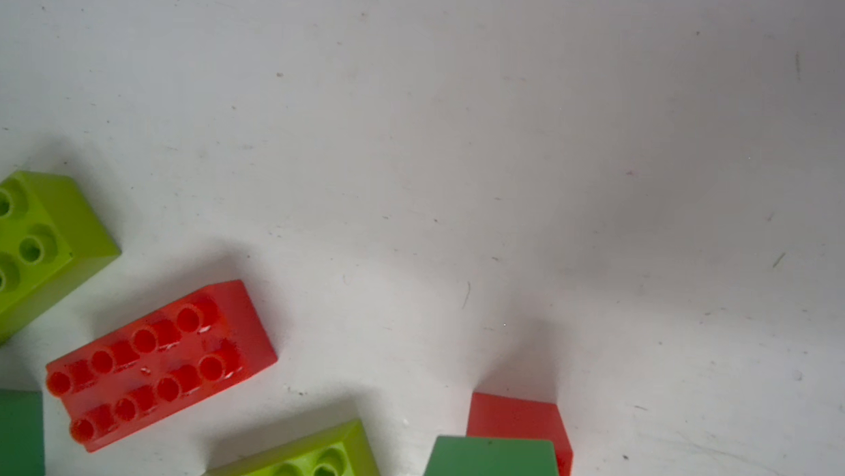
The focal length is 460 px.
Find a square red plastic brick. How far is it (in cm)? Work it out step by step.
Location: (198, 346)
Edges: (137, 320), (181, 409)
Size in the image = sqrt((181 - 137)^2 + (409 - 320)^2) = 99 px
True size ≈ 3.1 cm
Depth = focal length * true size / size in the image = 460 * 3.1 / 99 = 14.4 cm
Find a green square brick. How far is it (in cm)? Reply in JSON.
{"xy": [25, 244], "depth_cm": 14.7}
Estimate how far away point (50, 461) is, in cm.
17.7
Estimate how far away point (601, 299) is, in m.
0.166
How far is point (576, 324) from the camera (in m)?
0.167
